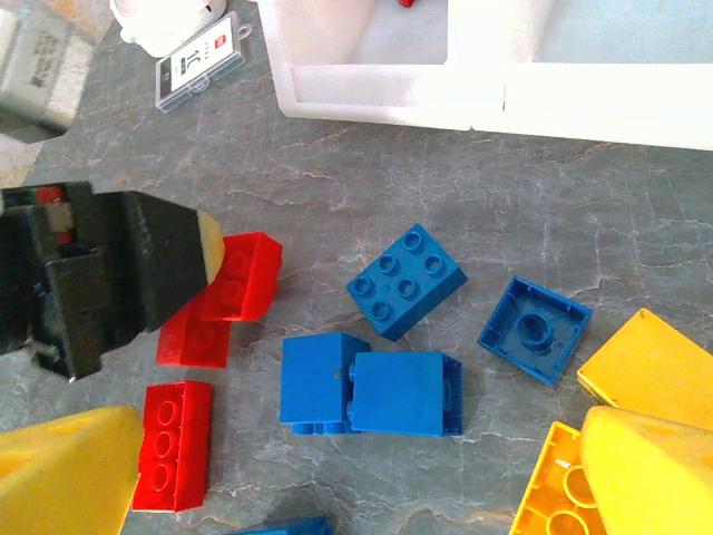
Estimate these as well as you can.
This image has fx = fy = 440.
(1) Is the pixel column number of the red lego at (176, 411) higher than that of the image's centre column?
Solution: no
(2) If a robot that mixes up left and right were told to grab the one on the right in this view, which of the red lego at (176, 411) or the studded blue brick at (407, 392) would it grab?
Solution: the red lego
